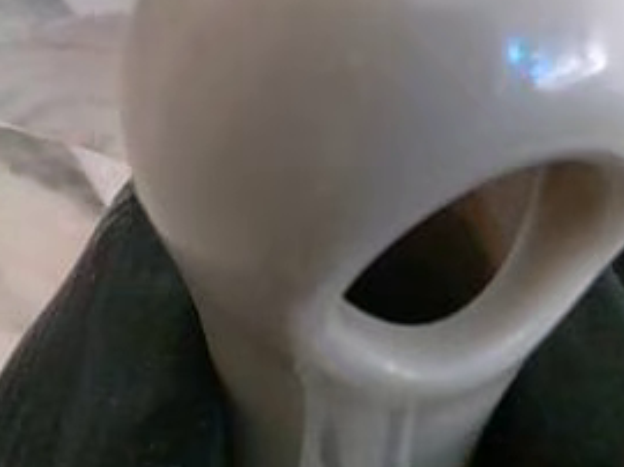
pixel <310, 426> camera depth (centimeters) ... 6.4
depth reading for pixel <70, 135> (centimeters) ... 122.0
depth reading for pixel <498, 297> (centimeters) ... 6.2
depth reading for pixel <206, 317> (centimeters) ... 6.1
camera depth of pixel <622, 299> (centimeters) ... 7.5
direct distance pixel <206, 317>–pixel <290, 345> (centimeters) ... 0.6
